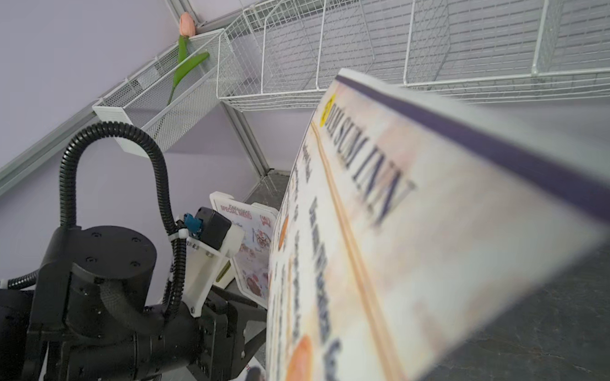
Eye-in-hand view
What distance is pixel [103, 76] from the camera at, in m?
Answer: 0.582
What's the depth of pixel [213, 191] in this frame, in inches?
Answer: 32.0
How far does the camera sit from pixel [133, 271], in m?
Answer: 0.184
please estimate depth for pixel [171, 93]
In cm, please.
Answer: 64.3
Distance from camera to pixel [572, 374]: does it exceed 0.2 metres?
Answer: yes
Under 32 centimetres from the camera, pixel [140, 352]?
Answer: yes
